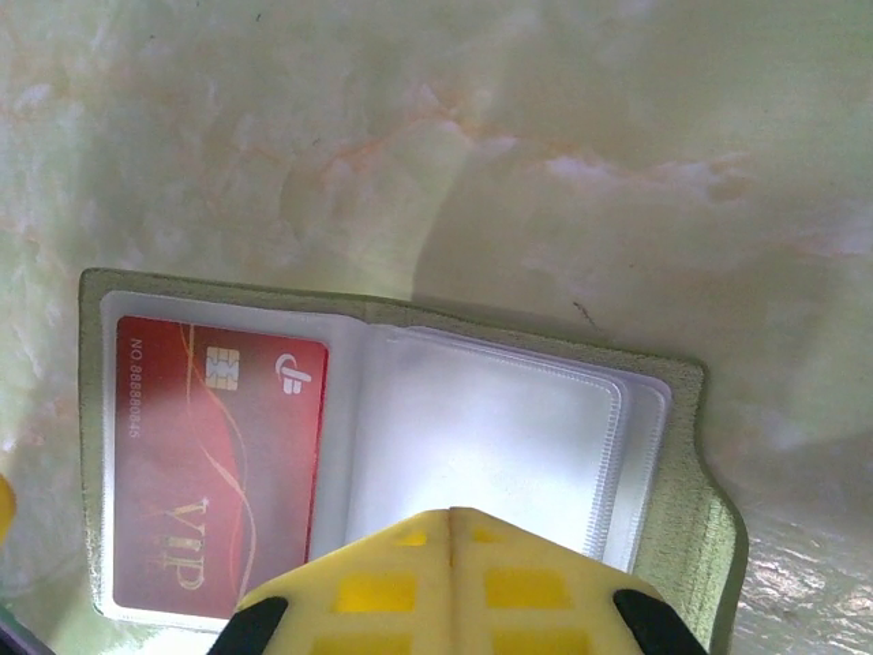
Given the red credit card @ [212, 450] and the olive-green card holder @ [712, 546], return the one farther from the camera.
The red credit card.
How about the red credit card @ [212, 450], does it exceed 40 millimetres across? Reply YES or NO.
YES.
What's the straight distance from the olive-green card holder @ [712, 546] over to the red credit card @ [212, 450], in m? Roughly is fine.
0.12 metres.
